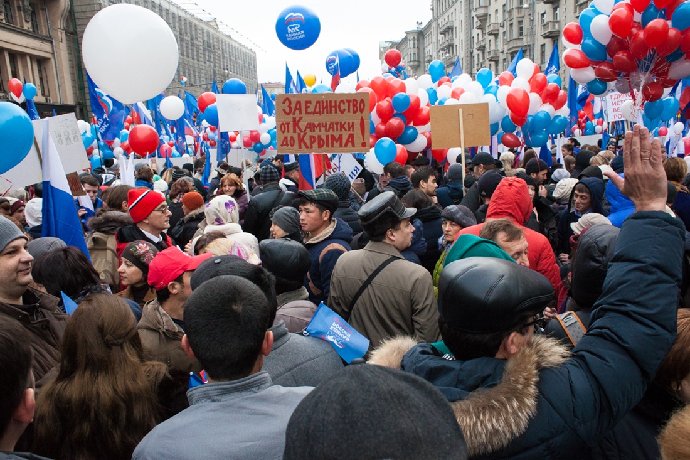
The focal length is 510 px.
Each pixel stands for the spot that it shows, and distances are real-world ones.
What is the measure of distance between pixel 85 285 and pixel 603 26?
736cm

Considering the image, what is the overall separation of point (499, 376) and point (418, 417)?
0.60m

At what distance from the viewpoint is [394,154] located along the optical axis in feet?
25.9

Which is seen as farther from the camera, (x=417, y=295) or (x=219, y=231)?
(x=219, y=231)

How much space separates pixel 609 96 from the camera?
11.7 metres

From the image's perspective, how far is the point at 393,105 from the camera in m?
8.63

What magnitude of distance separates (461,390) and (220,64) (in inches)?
3302

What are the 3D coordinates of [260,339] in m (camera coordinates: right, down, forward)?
(-0.28, 0.36, 1.67)

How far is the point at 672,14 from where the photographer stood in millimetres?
6797

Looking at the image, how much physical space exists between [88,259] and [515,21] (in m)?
54.2

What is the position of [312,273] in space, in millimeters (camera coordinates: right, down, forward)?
(-238, 318, 3701)

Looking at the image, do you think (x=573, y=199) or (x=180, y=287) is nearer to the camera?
(x=180, y=287)

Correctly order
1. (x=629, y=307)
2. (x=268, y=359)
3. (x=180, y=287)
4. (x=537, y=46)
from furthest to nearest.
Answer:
(x=537, y=46), (x=180, y=287), (x=268, y=359), (x=629, y=307)

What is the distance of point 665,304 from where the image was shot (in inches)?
52.2

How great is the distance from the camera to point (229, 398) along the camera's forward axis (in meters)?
1.55

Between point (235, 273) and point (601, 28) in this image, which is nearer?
point (235, 273)

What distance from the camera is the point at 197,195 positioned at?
5113 millimetres

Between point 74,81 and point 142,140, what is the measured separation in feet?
114

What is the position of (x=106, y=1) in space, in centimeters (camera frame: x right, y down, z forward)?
(-1935, -1851, 4144)

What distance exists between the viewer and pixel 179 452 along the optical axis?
1.42 metres

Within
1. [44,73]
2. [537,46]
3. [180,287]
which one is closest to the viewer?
[180,287]

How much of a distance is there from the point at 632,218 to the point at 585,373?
18.0 inches

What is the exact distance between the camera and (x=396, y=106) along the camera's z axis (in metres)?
8.59
